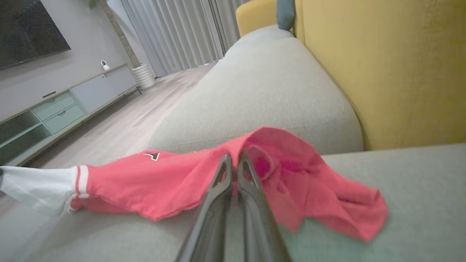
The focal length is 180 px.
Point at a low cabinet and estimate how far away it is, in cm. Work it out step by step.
Location: (54, 109)
Endpoints: (52, 93), (71, 129)
Span in the image = sqrt((71 - 52)^2 + (129 - 93)^2) = 41 px
True span ≈ 38.9 cm
Depth = focal length * true span / span in the image = 180 * 38.9 / 41 = 170.8 cm
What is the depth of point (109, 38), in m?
2.745
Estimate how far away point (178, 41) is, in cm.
333.2
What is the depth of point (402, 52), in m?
0.249
